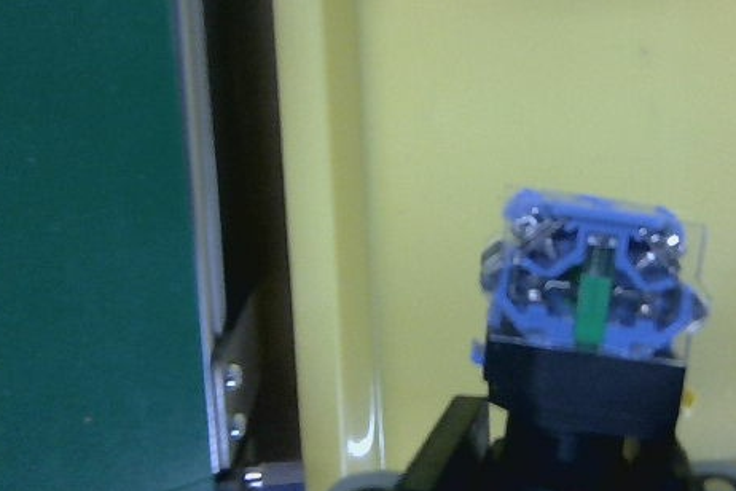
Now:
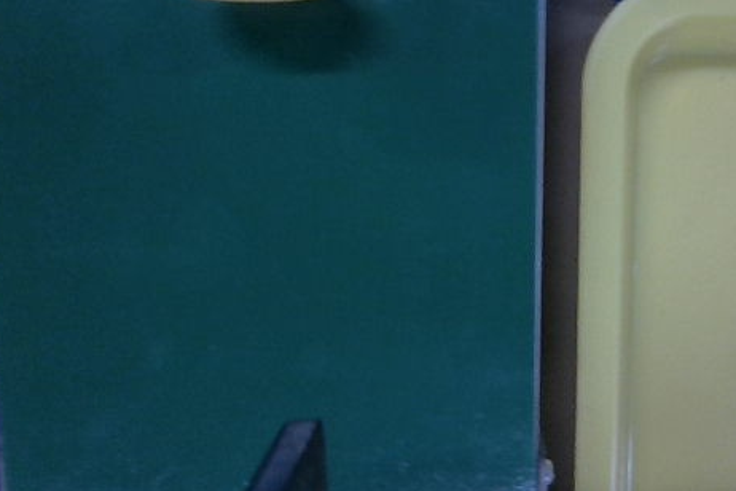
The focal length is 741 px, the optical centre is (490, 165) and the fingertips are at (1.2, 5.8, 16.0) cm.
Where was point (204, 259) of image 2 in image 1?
out of view
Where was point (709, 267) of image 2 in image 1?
[439, 165]
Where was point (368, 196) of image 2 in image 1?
out of view
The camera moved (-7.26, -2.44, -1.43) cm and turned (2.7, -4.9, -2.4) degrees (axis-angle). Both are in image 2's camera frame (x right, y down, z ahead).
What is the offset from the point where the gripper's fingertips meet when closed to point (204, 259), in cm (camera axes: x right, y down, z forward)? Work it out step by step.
In image 1: out of view, so can't triangulate
Depth: about 19.7 cm
Right of the camera = (x - centre x) * depth / focal length = (204 - 490) * 19.7 / 741 = -7.6 cm
Down from the camera = (y - centre y) * depth / focal length = (259 - 165) * 19.7 / 741 = 2.5 cm
From the fingertips = (right, down, depth) - fingertips = (-7.6, 2.5, 19.7) - (1.2, 5.8, 16.0) = (-8.8, -3.3, 3.7) cm
Between the fingers? no
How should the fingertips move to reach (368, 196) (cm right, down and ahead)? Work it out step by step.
In image 1: out of view, so can't triangulate
Depth: about 19.6 cm
Right of the camera = (x - centre x) * depth / focal length = (368 - 490) * 19.6 / 741 = -3.2 cm
Down from the camera = (y - centre y) * depth / focal length = (196 - 165) * 19.6 / 741 = 0.8 cm
From the fingertips = (right, down, depth) - fingertips = (-3.2, 0.8, 19.6) - (1.2, 5.8, 16.0) = (-4.4, -5.0, 3.6) cm
Between the fingers? no
